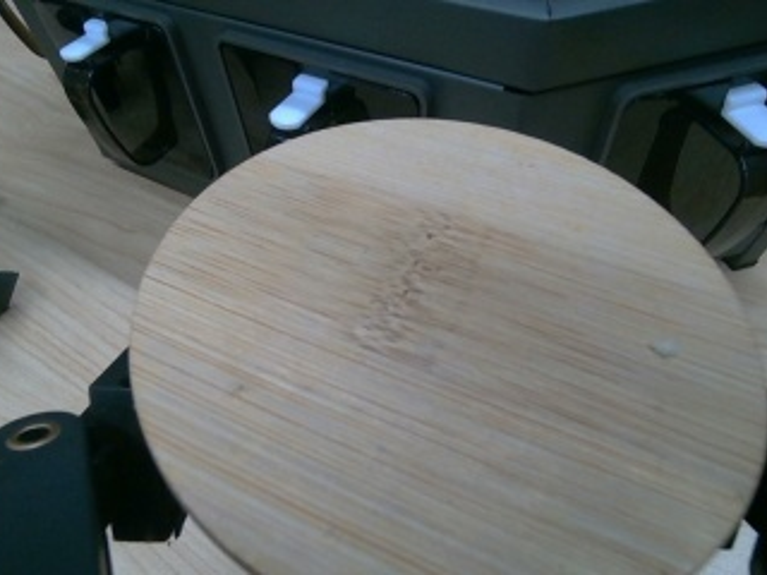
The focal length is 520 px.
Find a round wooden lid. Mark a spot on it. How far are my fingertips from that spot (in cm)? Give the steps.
Where the fingertips would meet: at (397, 327), depth ~ 11.2 cm
Round wooden lid: at (447, 367), depth ~ 6.9 cm
Ahead = object depth - fingertip depth = 6.9 - 11.2 = -4.3 cm
Right of the fingertips ~ 0.3 cm
Down from the fingertips ~ 0.2 cm
Distance = sqrt(ahead**2 + right**2 + down**2) = sqrt((-4.3)**2 + 0.3**2 + 0.2**2) = 4.3 cm
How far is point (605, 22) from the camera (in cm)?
12.9
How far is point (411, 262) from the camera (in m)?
0.080
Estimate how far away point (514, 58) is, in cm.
13.7
